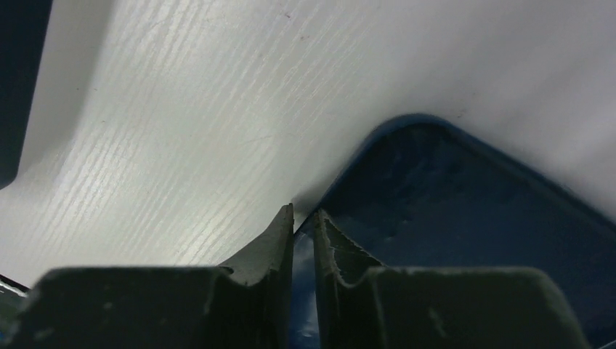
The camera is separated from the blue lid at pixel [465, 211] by 143 millimeters.
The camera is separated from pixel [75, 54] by 126 millimeters.
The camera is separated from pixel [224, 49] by 120 millimeters.
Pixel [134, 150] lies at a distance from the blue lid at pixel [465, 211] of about 156 millimeters.
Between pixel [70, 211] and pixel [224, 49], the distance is 127 millimeters.
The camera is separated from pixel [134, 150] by 146 millimeters.
